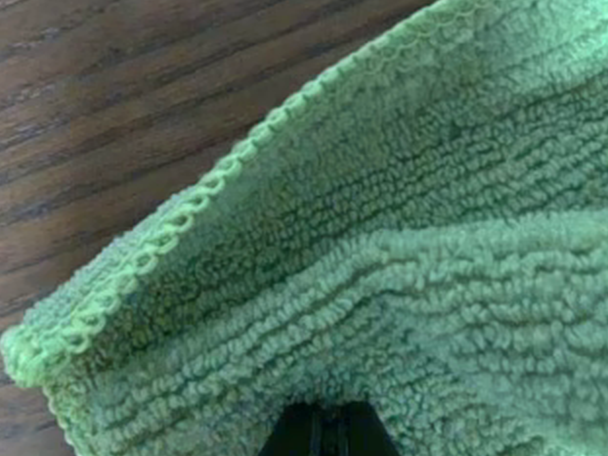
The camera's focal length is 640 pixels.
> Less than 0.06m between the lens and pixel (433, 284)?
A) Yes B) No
B) No
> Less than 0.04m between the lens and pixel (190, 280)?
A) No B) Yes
A) No
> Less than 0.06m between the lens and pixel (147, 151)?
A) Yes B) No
B) No
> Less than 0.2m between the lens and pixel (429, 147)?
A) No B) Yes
B) Yes
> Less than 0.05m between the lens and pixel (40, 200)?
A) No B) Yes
A) No
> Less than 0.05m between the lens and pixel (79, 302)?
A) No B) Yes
A) No
